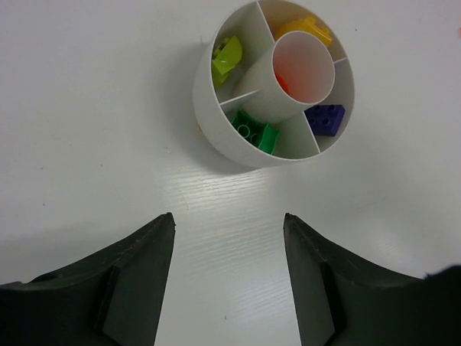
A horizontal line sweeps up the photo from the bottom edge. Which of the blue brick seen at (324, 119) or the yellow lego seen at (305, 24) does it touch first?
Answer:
the blue brick
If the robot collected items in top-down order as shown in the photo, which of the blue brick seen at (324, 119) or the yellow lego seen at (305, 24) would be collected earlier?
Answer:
the yellow lego
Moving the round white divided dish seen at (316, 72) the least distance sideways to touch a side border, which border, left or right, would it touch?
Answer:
right
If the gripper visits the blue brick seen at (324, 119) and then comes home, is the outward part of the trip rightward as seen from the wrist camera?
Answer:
yes
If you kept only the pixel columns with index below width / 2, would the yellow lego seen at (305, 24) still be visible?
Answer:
no
